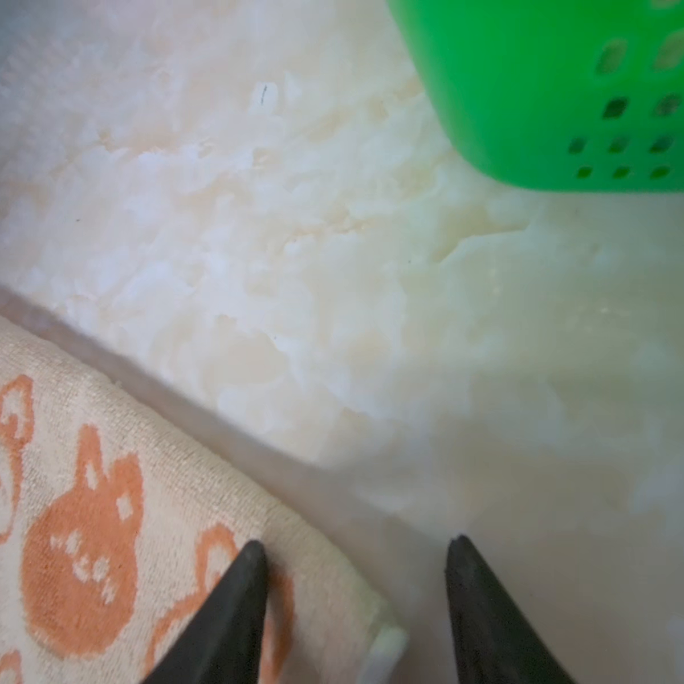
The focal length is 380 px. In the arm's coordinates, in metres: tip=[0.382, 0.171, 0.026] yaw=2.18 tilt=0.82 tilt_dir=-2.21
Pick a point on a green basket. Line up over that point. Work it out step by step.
Green basket: pixel (665, 96)
Spot straight below the gripper: (351, 559)
Offset right in the image: about 0.067 m
Offset up in the image: about 0.075 m
Image right, in the arm's axes = (cos(yaw), sin(yaw)) = (cos(2.18), sin(2.18)) = (-0.572, 0.820)
Image up, in the arm's axes = (-sin(yaw), cos(yaw)) = (-0.820, -0.572)
Move = offset right * image right + offset up * image up = 0.067 * (-0.572, 0.820) + 0.075 * (-0.820, -0.572) = (-0.100, 0.012) m
Target = tip + move = (0.382, 0.171) + (-0.100, 0.012) = (0.282, 0.183) m
Distance to move = sqrt((-0.100)^2 + 0.012^2) = 0.101 m
Lined up to begin with (within 0.02 m)? 0.101 >= 0.02, so no
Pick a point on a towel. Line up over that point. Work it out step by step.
Towel: pixel (31, 528)
Spot straight below the gripper: (351, 559)
Offset right in the image: about -0.118 m
Offset up in the image: about 0.003 m
Image right, in the arm's axes = (cos(yaw), sin(yaw)) = (cos(2.18), sin(2.18)) = (-0.572, 0.820)
Image up, in the arm's axes = (-sin(yaw), cos(yaw)) = (-0.820, -0.572)
Move = offset right * image right + offset up * image up = -0.118 * (-0.572, 0.820) + 0.003 * (-0.820, -0.572) = (0.065, -0.098) m
Target = tip + move = (0.382, 0.171) + (0.065, -0.098) = (0.447, 0.073) m
Distance to move = sqrt(0.065^2 + (-0.098)^2) = 0.118 m
Lined up to begin with (within 0.02 m)? 0.118 >= 0.02, so no
